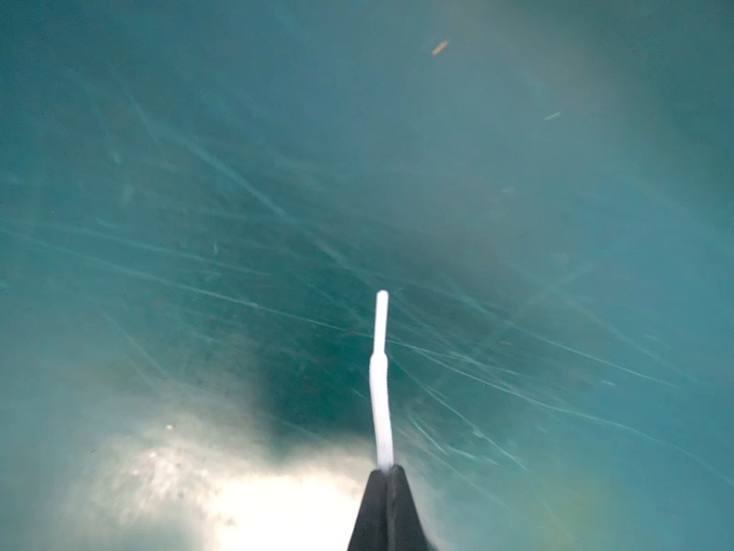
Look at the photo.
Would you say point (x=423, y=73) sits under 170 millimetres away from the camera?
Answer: yep
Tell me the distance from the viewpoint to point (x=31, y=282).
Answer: Approximately 97 millimetres.
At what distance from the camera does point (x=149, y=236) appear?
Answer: Maybe 100 millimetres.
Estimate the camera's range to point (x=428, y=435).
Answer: Roughly 110 millimetres from the viewpoint.
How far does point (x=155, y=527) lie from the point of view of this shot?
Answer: 102 millimetres or so.
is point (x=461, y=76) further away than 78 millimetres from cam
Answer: yep
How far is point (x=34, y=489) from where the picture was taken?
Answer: The depth is 98 millimetres.
